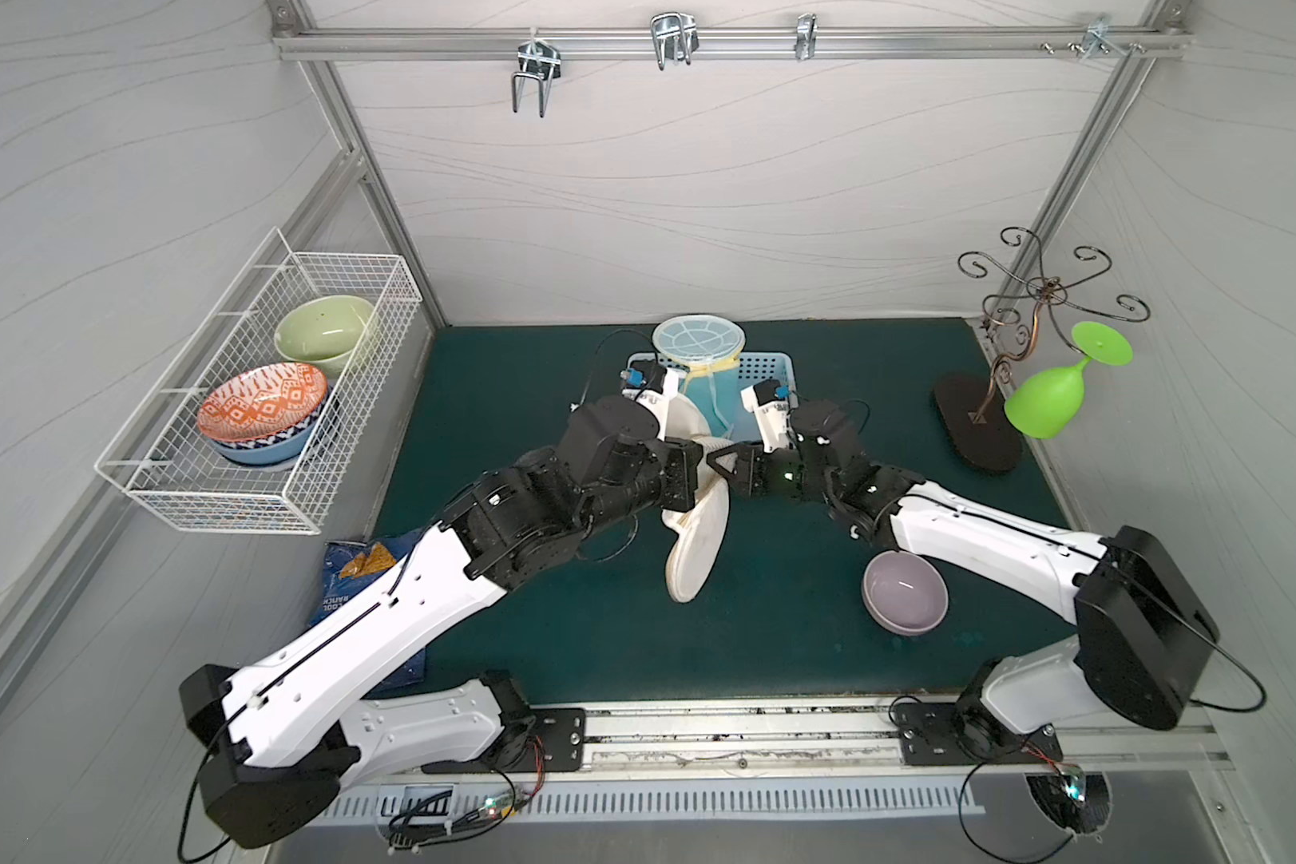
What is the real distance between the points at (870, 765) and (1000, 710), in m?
0.20
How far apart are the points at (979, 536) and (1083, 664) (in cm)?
11.9
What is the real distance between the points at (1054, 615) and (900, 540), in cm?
14.3
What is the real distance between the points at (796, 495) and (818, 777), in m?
0.36
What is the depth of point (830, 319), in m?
1.27
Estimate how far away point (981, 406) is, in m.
1.03
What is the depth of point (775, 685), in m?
0.79
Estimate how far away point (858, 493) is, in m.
0.64
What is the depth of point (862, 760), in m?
0.75
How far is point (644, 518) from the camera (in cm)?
53.9
